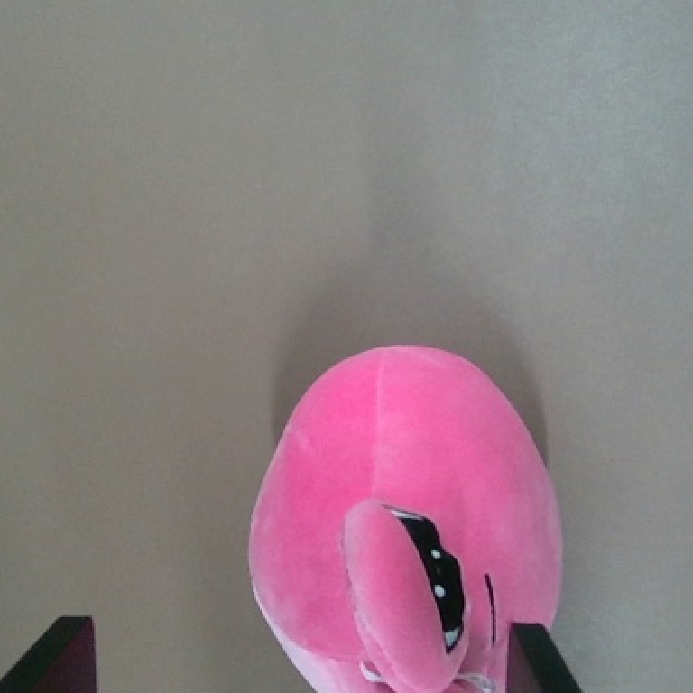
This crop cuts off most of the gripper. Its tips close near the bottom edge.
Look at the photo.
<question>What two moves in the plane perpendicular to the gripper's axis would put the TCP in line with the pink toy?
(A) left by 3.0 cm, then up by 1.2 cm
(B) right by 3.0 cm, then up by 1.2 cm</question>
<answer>(B)</answer>
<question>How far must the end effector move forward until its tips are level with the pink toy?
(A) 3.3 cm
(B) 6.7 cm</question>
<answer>(B)</answer>
